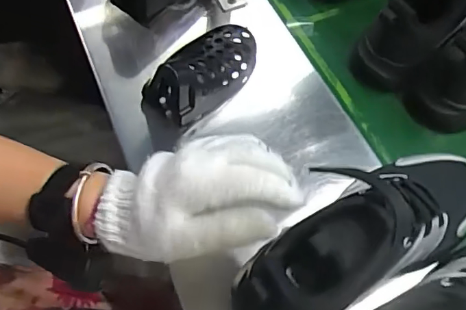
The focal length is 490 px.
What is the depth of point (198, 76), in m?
0.51
